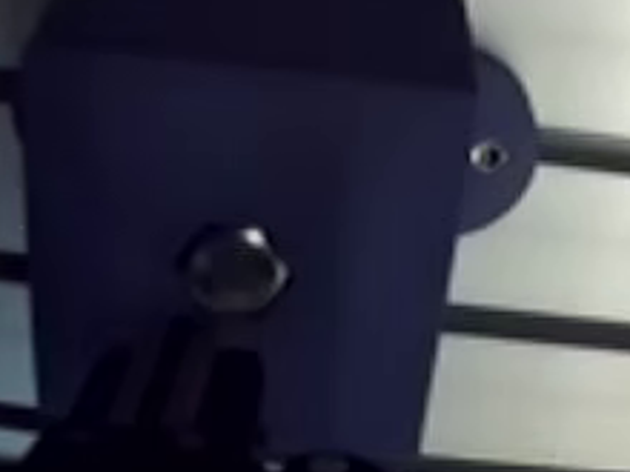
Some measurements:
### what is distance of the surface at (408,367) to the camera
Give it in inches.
About 7.7 in.

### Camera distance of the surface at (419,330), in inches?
About 7.5 in from the camera.

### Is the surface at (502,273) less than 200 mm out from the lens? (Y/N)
N.

